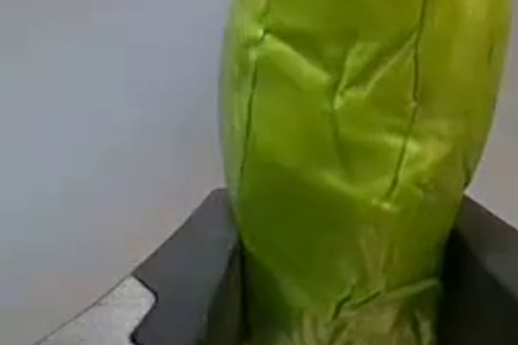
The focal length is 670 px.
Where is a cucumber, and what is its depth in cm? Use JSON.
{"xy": [366, 74], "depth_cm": 7.2}
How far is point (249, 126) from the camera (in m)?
0.079
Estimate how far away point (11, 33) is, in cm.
21.0
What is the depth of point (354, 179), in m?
0.076
